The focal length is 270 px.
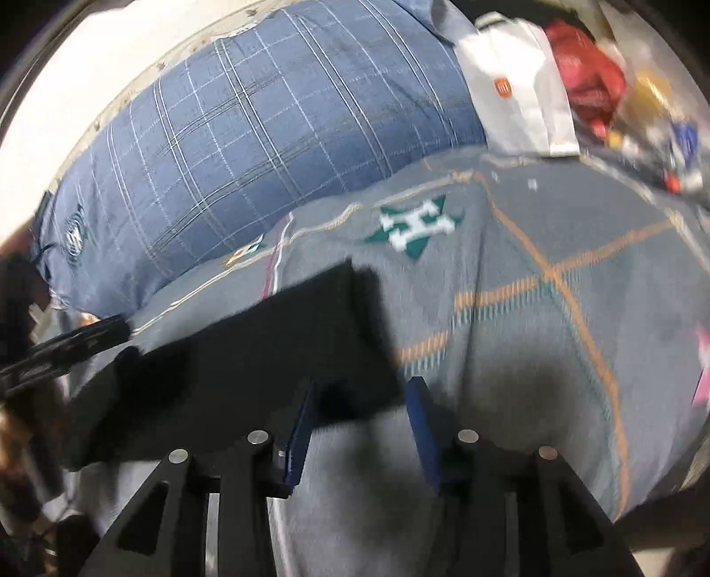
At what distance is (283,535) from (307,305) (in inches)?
5.76

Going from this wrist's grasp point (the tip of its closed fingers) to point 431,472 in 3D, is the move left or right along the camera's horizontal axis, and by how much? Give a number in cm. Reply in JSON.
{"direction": "right", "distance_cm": 2.1}

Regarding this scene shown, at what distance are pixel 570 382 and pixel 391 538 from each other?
4.67 inches

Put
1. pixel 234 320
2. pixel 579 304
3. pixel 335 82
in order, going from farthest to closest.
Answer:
pixel 335 82
pixel 234 320
pixel 579 304

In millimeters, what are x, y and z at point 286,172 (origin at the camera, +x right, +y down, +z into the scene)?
(-116, -236, 400)

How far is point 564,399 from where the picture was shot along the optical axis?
0.349 ft

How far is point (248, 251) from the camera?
14.67 inches

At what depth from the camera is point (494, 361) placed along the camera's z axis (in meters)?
0.13

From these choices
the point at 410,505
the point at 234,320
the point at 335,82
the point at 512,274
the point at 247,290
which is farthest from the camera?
the point at 335,82

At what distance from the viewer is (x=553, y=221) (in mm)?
177

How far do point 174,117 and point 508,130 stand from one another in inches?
22.90

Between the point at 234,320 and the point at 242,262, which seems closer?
the point at 234,320

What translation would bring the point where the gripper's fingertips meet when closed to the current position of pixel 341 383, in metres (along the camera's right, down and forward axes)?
(-0.009, -0.001, 0.012)

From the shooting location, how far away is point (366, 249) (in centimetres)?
23.2

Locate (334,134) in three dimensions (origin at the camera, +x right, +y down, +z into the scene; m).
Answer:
(-0.035, -0.292, 0.373)

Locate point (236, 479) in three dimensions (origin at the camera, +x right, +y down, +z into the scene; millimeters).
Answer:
(-32, 44, 59)

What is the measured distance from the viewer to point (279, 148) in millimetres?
378

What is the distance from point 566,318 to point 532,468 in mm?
109

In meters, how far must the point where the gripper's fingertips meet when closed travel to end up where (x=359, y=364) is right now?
0.02

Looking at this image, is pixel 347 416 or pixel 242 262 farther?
pixel 242 262

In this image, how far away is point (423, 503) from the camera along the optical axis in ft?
0.33

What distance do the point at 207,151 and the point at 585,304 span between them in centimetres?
55.0

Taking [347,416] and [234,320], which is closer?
[347,416]

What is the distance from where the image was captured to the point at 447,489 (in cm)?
6.3

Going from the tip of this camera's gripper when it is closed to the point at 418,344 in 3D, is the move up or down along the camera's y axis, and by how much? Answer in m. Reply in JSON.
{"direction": "up", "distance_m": 0.020}

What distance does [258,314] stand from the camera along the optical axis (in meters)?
0.20

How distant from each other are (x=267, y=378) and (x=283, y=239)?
8.41 inches
